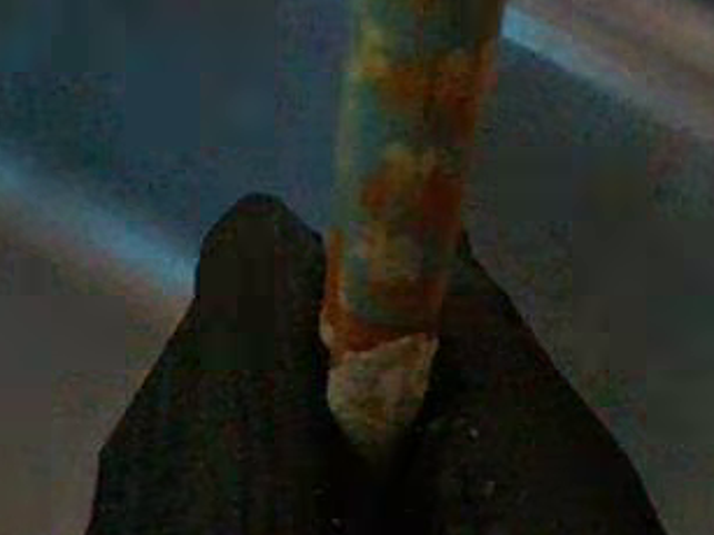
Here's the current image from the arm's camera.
Please tell me the depth of point <624, 38> as seen from the camera. [inches] Format: JSON
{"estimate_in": 13.3}
Looking at this photo, what's the depth of point <215, 405>, in inches? Format: JSON
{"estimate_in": 2.5}
Which is farther away in this picture, point <415, 240> or point <33, 191>? Format: JSON
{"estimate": "point <33, 191>"}
